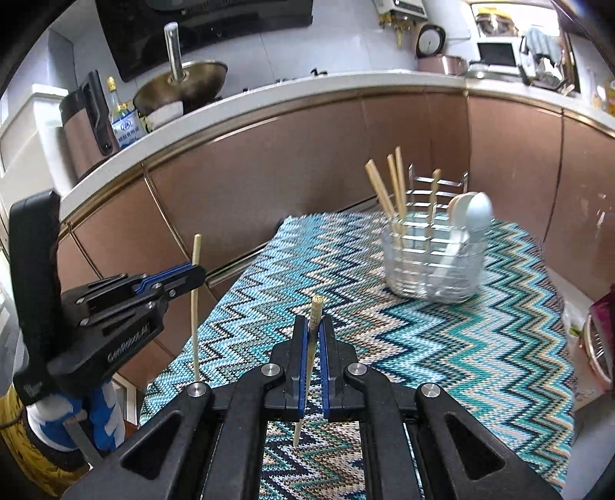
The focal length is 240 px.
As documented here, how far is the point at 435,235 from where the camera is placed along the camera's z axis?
26.8 cm

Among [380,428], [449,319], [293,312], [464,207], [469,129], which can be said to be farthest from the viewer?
[469,129]

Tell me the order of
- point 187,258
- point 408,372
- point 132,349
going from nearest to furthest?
point 132,349 < point 408,372 < point 187,258

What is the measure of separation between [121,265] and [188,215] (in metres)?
0.23

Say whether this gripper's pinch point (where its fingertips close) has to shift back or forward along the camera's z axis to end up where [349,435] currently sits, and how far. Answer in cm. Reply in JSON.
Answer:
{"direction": "forward", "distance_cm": 7.1}

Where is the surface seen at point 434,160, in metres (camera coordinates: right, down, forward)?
(0.457, -0.382, 0.750)

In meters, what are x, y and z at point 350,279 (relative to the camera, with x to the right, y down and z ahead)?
(0.062, 0.028, 0.389)

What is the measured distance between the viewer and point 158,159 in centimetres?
39.3

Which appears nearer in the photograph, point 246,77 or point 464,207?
point 464,207

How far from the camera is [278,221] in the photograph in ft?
1.99

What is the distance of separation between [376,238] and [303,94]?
0.38 meters

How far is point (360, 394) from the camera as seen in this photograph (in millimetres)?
67

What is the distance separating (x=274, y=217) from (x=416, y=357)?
0.47m

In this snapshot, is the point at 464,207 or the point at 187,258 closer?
the point at 464,207

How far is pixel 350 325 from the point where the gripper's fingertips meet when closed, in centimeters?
20.2

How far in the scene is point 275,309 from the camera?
37.9 cm

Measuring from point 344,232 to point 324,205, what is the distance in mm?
178

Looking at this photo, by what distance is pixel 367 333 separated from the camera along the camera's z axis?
11.83 inches

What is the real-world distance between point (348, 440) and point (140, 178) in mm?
586

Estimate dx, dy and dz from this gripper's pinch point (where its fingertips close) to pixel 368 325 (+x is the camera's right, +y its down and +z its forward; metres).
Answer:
(0.074, 0.050, 0.181)

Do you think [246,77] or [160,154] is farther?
[246,77]

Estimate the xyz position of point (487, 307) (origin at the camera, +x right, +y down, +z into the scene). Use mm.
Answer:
(249, 65, 266)

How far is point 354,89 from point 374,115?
0.10 metres

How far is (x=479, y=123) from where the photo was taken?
686 mm

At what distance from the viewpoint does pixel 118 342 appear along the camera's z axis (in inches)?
3.40

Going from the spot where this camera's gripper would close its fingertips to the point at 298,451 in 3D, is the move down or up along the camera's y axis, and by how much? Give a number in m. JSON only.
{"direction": "down", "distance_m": 0.168}

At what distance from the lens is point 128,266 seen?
459 millimetres
